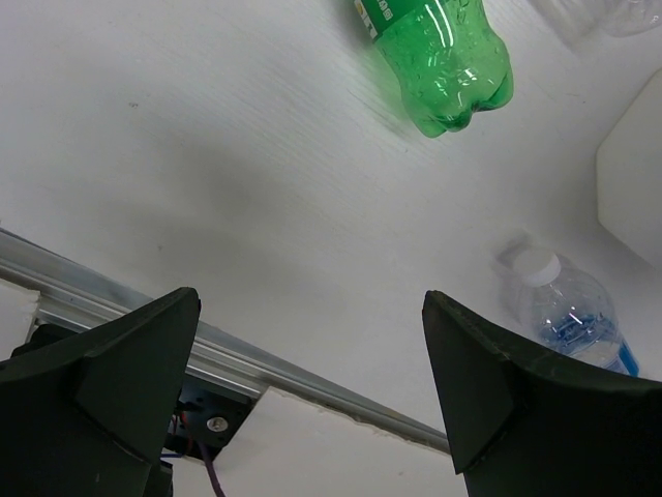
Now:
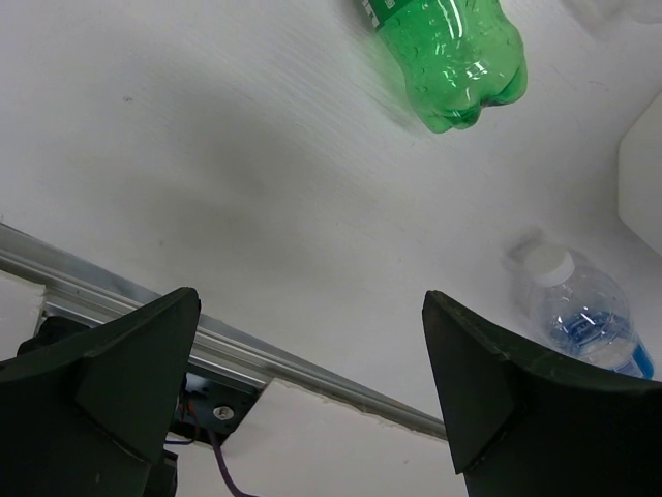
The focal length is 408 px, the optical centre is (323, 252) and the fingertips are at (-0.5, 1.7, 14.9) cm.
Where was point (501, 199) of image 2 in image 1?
[489, 204]
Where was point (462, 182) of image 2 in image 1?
[453, 188]
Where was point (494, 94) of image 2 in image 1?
[484, 100]
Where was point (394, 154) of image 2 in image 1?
[389, 161]
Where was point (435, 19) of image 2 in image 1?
[430, 29]
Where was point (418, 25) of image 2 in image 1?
[414, 35]
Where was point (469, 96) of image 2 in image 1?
[460, 101]
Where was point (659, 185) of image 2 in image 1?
[635, 188]
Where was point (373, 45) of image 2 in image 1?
[369, 57]
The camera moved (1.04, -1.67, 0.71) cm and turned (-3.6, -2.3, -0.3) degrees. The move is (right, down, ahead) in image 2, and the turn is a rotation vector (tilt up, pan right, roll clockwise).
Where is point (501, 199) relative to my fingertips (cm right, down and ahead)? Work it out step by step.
Match in image 1: (489, 204)
Lens distortion: small
With the camera's turn undone = (489, 204) rotated by (3.6, 2.3, 0.3) degrees = (510, 178)
Parallax in y = 178 − 199 = -21 px
Pixels from centre = 178 − 252 = -74 px
Depth = (focal length × move down − pixels from centre × move ahead) ÷ parallax = (408 × (-1.67) − (-74) × 0.71) ÷ (-21) = (-681.36 − (-52.54)) ÷ (-21) = -628.82 ÷ (-21) = 29.9 cm
Right of the camera ≈ 13.2 cm
Down from the camera ≈ -3.9 cm
From the fingertips = (right, down, depth) − fingertips = (13.2, -3.9, 29.9) − (-0.5, 1.7, 14.9) = (13.7, -5.6, 15.0) cm
If I closed now, would that point be between the fingertips? no
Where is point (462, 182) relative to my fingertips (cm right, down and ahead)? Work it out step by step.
Match in image 1: (453, 188)
Lens distortion: small
With the camera's turn undone = (453, 188) rotated by (3.6, 2.3, 0.3) degrees = (473, 161)
Parallax in y = 161 − 182 = -21 px
Pixels from centre = 161 − 252 = -91 px
Depth = (focal length × move down − pixels from centre × move ahead) ÷ parallax = (408 × (-1.67) − (-91) × 0.71) ÷ (-21) = (-681.36 − (-64.61)) ÷ (-21) = -616.75 ÷ (-21) = 29.4 cm
Right of the camera = (x − centre x) × depth ÷ focal length = (462 − 323) × 29.4 ÷ 408 = 10.0 cm
Down from the camera = (y − centre y) × depth ÷ focal length = (182 − 252) × 29.4 ÷ 408 = -5.0 cm
From the fingertips = (right, down, depth) − fingertips = (10.0, -5.0, 29.4) − (-0.5, 1.7, 14.9) = (10.5, -6.7, 14.5) cm
If I closed now, would that point be between the fingertips? no
